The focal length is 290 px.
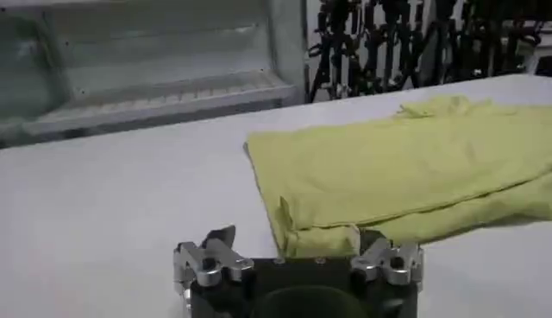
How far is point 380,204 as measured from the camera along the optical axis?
0.916ft

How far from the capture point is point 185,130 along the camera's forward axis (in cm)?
53.3

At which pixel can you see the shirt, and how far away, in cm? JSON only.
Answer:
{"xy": [405, 174], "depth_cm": 32.8}

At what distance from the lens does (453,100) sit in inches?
21.25

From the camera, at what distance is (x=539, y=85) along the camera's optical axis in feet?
2.02

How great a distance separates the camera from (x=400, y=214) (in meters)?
0.26

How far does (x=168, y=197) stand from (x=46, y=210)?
14.2 cm

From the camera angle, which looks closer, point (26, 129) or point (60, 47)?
point (26, 129)

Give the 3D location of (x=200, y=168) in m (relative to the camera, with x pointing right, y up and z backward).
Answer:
(-0.105, -0.007, -0.391)

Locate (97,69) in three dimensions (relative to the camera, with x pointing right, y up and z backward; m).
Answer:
(-0.754, 0.392, -1.190)

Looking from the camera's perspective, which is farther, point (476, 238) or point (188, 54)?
point (188, 54)

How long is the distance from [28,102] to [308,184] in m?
1.12

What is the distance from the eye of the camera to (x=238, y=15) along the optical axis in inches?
48.52

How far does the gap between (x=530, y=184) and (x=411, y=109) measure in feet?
0.85

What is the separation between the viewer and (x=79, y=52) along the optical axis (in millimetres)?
1151

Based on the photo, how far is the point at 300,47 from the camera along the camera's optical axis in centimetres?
92.7

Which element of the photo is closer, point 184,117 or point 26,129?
point 26,129

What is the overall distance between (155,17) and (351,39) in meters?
0.80
